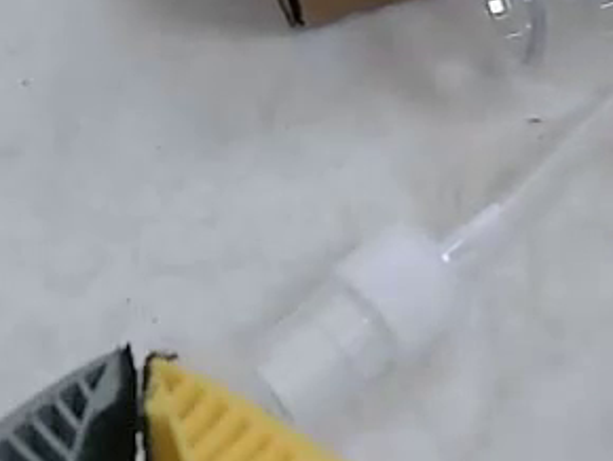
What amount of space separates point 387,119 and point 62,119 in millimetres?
95

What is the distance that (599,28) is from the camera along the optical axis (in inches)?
10.12

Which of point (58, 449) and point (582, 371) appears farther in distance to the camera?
point (582, 371)

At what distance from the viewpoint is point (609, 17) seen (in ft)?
0.845

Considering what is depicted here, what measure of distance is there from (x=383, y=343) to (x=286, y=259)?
40 mm

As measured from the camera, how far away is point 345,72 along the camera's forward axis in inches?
10.41

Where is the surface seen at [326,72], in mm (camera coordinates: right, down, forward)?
(6, -44, 265)

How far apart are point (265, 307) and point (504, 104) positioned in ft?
0.269

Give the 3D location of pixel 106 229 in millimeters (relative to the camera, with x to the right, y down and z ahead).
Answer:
(-54, 0, 253)

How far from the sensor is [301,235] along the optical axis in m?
0.243

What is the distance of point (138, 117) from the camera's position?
0.882 feet

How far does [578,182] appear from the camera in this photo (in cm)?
23.6

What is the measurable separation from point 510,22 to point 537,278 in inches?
2.94

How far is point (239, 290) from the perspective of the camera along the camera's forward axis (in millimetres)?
238

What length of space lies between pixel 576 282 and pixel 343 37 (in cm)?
9.4

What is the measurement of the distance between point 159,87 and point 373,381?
0.362ft

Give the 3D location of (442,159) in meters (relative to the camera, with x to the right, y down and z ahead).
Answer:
(0.034, -0.018, 0.247)

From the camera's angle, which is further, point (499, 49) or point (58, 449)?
point (499, 49)

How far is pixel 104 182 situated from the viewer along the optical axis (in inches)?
10.23

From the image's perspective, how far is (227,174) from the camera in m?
0.255

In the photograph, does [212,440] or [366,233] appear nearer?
[212,440]
